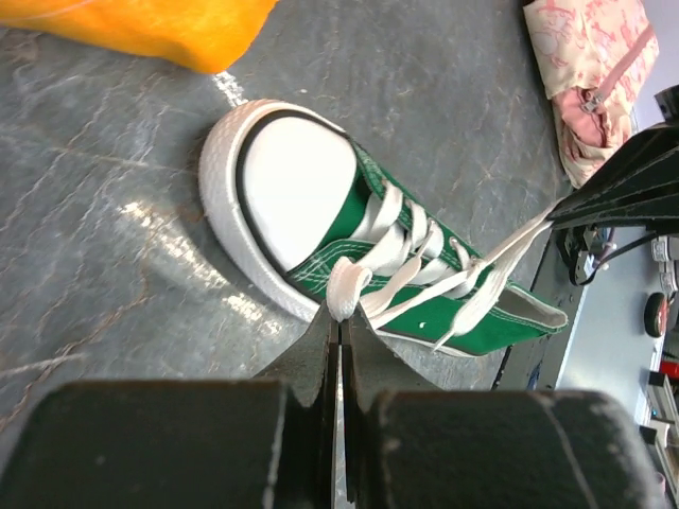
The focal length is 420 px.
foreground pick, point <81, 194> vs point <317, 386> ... point <317, 386>
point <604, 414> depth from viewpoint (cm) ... 3.3
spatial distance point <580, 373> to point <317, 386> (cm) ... 56.5
